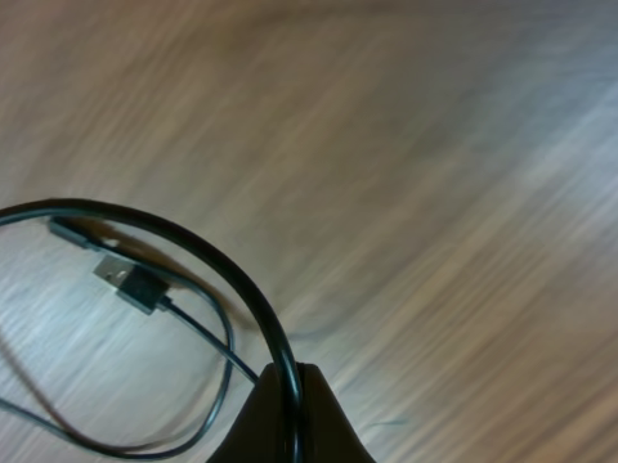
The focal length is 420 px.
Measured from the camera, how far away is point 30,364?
0.183 metres

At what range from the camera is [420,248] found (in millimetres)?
173

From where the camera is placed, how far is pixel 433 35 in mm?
148

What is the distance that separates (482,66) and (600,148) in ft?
0.190

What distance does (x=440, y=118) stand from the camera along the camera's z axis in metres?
0.157

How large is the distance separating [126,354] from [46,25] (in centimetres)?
13.5

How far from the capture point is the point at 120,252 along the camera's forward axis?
6.61 inches

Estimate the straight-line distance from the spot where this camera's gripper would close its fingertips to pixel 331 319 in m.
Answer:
0.088

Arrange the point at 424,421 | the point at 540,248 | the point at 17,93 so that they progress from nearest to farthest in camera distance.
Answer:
the point at 17,93
the point at 540,248
the point at 424,421

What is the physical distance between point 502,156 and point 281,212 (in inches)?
3.46

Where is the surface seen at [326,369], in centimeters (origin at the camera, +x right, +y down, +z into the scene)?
(0.8, 6.3, 19.0)

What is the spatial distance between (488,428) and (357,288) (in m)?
0.102

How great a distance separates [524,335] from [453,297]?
0.128 ft

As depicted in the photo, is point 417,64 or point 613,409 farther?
point 613,409

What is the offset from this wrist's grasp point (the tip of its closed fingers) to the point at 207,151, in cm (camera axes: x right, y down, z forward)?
(-3.5, -6.5, 6.2)

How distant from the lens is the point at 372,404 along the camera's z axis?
197 millimetres

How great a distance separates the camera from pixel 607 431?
0.683ft

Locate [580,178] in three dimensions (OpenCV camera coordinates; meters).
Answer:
(0.106, -0.021, 0.166)

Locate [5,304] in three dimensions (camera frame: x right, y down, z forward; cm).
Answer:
(-13.1, 3.1, 17.3)

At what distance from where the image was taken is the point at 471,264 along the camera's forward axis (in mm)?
177

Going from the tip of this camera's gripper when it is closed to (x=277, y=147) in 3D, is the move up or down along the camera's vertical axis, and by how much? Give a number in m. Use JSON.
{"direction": "up", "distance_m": 0.066}

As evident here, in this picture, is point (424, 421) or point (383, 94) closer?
point (383, 94)

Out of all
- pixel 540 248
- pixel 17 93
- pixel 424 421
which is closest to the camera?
pixel 17 93

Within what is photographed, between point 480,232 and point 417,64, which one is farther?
point 480,232

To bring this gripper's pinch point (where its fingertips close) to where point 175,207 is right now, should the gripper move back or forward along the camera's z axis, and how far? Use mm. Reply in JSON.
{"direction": "forward", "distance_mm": 68}

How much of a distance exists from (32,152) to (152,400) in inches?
4.72

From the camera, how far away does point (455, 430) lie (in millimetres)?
204
